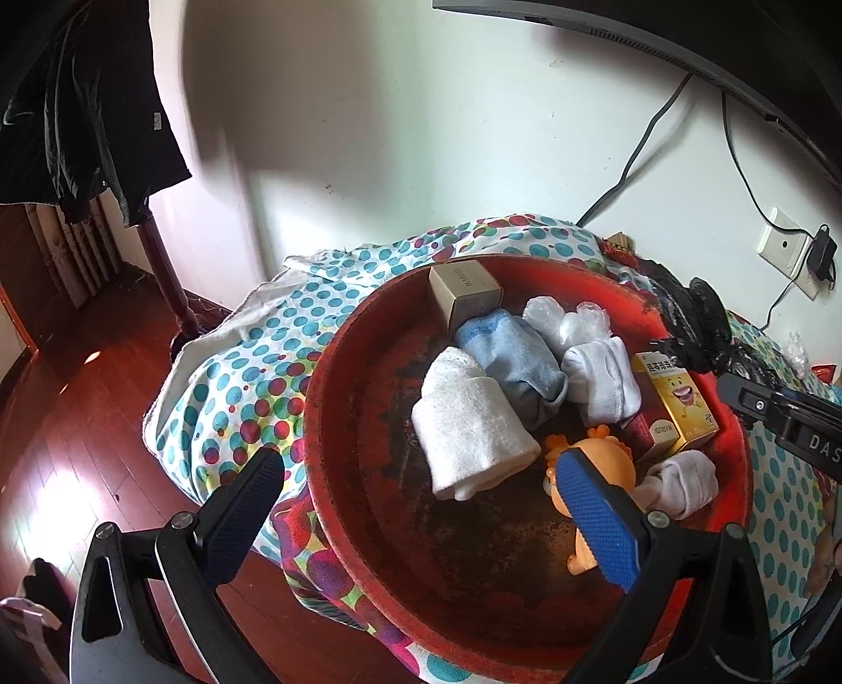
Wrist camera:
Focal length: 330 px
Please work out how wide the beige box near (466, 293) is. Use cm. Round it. 5 centimeters
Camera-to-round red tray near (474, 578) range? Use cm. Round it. 14 centimeters
